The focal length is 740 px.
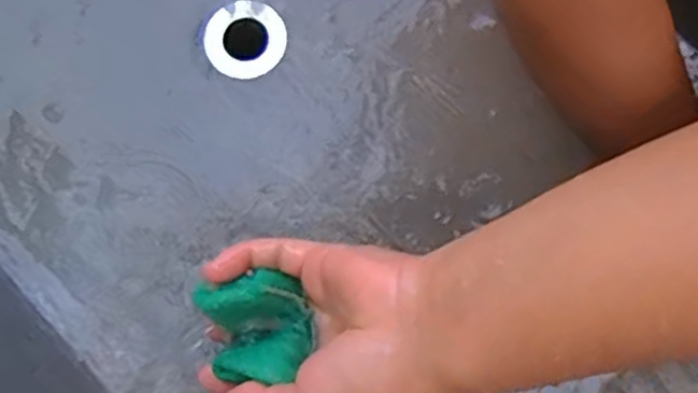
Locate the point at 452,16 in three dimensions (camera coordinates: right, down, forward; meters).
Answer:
(0.075, -0.131, 0.531)

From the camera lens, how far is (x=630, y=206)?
0.810ft

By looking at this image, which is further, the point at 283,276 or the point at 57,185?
the point at 57,185

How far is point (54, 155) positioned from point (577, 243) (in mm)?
392

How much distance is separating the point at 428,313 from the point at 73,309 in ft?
0.994

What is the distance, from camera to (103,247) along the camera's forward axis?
0.508 m

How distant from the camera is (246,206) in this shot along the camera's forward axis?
1.691ft

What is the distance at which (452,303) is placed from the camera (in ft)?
0.913

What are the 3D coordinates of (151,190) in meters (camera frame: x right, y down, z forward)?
(-0.137, -0.005, 0.517)

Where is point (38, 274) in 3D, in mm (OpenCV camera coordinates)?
(-208, 51, 501)

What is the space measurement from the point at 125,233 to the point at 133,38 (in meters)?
0.143

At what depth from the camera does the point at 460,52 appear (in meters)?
0.528

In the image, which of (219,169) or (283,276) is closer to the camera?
(283,276)

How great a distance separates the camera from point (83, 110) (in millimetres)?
527

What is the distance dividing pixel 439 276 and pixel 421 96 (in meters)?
0.255

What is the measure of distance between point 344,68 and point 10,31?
246 millimetres

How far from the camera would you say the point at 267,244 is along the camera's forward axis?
35.2cm

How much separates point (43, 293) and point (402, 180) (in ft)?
0.828

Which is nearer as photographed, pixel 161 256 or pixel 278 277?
pixel 278 277

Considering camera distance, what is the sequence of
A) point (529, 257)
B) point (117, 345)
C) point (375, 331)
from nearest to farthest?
point (529, 257)
point (375, 331)
point (117, 345)

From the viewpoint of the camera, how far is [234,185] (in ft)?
1.699

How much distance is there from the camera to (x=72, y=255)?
50.6 centimetres

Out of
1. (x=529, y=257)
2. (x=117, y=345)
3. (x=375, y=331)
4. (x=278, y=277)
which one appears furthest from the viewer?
(x=117, y=345)
